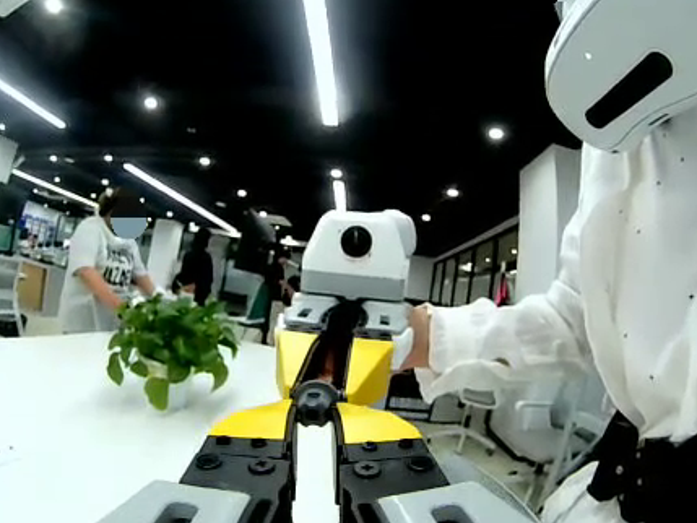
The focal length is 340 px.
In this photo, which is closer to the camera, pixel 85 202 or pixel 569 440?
pixel 569 440

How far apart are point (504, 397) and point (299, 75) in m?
3.072

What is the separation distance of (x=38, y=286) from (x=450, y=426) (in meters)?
5.186

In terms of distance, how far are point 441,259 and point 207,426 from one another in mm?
5696

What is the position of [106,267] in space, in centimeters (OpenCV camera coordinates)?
(-118.2, 3.0, 139.0)

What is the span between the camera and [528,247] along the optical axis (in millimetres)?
2789

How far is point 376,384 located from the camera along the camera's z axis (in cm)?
15.0

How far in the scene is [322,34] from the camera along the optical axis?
1950mm

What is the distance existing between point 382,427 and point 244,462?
0.042 metres

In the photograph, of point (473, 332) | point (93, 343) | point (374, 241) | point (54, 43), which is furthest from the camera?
point (54, 43)

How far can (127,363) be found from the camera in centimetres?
65.8

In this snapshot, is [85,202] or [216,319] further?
[85,202]

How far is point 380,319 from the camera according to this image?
21.8cm

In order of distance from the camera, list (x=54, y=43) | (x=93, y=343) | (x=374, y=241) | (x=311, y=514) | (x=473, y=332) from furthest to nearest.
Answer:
(x=54, y=43), (x=93, y=343), (x=311, y=514), (x=473, y=332), (x=374, y=241)

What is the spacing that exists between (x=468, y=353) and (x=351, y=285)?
0.160 meters

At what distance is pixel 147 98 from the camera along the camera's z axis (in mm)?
2973

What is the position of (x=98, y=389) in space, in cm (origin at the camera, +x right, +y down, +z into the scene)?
(-63.8, 33.9, 67.4)

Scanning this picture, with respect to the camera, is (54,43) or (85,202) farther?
(85,202)

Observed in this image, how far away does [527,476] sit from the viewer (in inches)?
63.49

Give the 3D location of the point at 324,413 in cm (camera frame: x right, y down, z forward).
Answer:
(-0.8, 5.6, 11.7)

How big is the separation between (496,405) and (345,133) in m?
2.961

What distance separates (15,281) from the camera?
1980 mm

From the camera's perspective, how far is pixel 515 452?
69.54 inches
